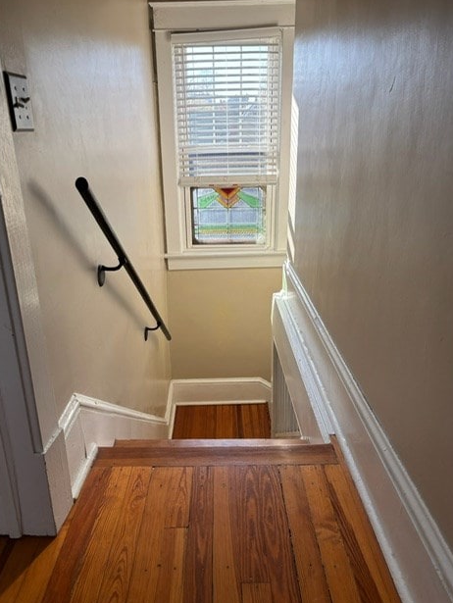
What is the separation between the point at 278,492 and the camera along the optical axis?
1.29 m

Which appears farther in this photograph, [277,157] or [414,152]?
[277,157]

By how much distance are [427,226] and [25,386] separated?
92cm

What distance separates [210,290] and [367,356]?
104 inches

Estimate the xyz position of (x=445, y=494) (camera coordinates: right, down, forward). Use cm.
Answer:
(39, 34, 80)

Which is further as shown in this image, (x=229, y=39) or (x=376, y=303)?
(x=229, y=39)

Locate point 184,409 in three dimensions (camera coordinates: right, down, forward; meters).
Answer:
(-0.37, 0.96, 4.02)

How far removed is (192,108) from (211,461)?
2.74 meters

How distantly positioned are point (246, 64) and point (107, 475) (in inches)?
117

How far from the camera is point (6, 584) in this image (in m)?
1.02

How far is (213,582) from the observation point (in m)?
1.02

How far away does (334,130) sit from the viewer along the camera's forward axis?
1.52 meters

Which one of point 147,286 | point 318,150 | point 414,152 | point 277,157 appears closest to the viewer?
point 414,152

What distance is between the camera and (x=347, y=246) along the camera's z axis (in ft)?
4.59

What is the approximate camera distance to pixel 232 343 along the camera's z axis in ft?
13.1

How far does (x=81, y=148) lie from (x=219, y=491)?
3.82 ft

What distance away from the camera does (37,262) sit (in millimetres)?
1117

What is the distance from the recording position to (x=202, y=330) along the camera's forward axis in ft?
12.9

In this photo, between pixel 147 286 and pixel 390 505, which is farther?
pixel 147 286

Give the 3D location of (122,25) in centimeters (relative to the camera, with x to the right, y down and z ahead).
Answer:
(-51, -134, 218)

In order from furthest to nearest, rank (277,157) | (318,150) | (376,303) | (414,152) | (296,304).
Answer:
1. (277,157)
2. (296,304)
3. (318,150)
4. (376,303)
5. (414,152)

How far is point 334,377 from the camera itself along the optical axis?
1520 mm

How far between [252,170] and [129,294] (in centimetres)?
175
